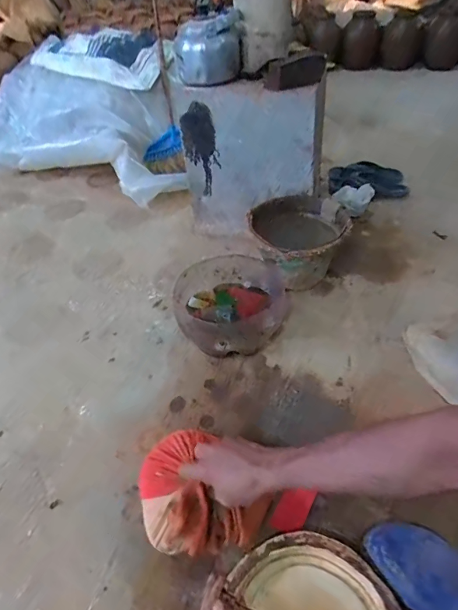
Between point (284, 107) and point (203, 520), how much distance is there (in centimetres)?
86.8

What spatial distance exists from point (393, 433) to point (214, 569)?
0.35m

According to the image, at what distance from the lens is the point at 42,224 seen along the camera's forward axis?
1.25 m

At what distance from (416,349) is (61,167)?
4.544 feet

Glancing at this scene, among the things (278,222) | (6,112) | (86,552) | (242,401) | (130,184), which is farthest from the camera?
(6,112)

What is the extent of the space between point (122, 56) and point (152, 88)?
170mm

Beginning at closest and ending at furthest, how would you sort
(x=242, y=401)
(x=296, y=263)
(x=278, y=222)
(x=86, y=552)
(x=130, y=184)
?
(x=86, y=552)
(x=242, y=401)
(x=296, y=263)
(x=278, y=222)
(x=130, y=184)

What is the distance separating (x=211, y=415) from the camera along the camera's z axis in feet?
2.46

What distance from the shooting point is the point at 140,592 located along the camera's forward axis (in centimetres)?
55.0

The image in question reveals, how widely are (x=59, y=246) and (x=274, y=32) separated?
86.6 centimetres

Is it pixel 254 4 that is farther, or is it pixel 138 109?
pixel 138 109

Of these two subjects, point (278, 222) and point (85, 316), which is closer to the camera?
point (85, 316)

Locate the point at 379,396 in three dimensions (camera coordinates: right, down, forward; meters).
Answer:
(0.293, 0.177, 0.743)

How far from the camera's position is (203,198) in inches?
45.12

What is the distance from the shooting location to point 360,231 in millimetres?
1124

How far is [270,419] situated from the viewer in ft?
2.46

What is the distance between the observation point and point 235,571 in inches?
20.49

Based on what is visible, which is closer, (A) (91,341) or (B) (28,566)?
(B) (28,566)

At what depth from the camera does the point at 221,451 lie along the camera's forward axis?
56.0cm

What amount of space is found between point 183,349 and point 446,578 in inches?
22.64

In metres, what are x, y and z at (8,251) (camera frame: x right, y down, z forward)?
(-0.680, -0.166, 1.179)

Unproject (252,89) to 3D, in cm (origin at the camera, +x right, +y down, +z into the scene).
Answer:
(5.8, -52.8, 93.8)

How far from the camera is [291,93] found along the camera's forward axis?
0.91 metres
